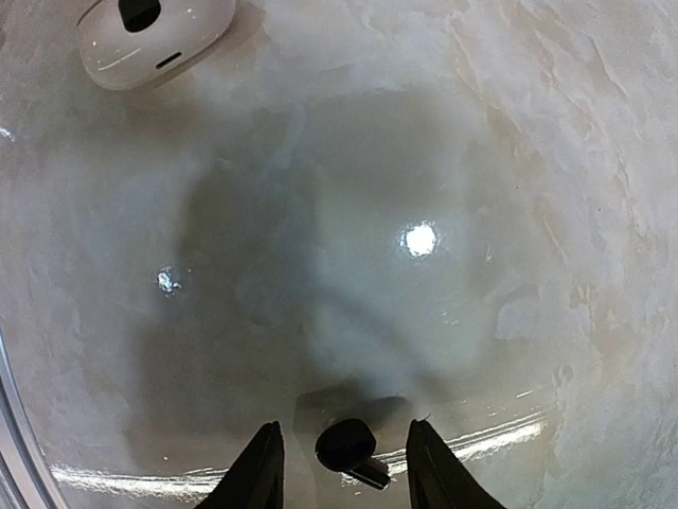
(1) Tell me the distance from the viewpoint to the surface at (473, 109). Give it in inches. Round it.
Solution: 4 inches or so.
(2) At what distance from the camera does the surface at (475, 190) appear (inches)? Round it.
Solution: It's roughly 4 inches from the lens.
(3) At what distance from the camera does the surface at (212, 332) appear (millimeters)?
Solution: Looks like 104 millimeters.
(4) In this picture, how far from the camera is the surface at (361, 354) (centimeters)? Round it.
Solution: It's roughly 10 centimeters from the lens.
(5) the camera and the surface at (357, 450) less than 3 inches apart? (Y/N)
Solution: N.
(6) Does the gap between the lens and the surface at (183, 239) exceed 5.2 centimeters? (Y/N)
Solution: Y.
